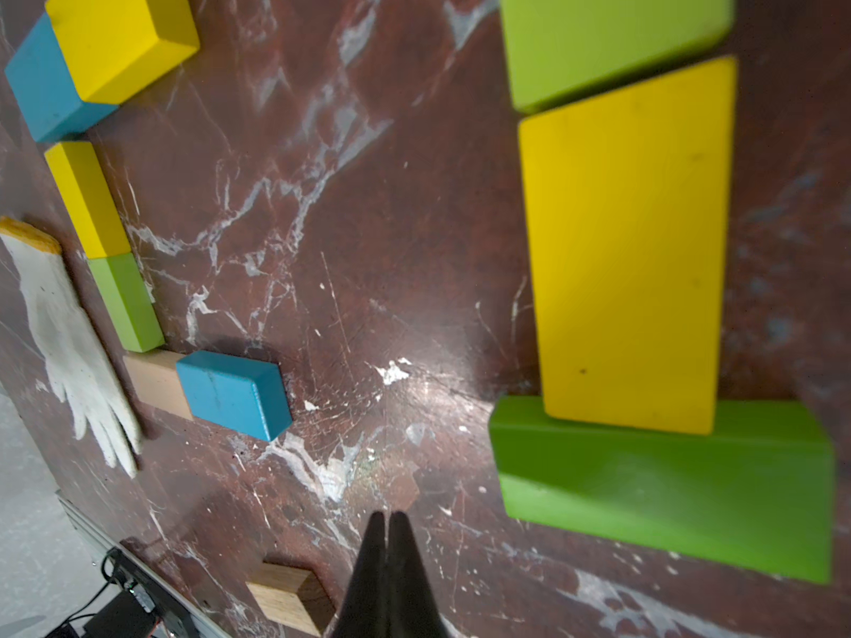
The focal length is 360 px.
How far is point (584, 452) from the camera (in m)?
0.083
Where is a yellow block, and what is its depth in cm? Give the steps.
Pixel: (626, 158)
Opposite edges: (608, 423), (628, 86)
Span in the image = √((628 - 608)² + (423 - 86)²) = 338 px
Physical span ≈ 6.0 cm
Distance = focal length × physical span / span in the image = 360 × 6.0 / 338 = 6.4 cm
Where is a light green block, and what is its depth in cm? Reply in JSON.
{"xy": [576, 45], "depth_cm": 5.9}
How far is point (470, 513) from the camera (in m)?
0.129
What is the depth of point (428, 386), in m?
0.119
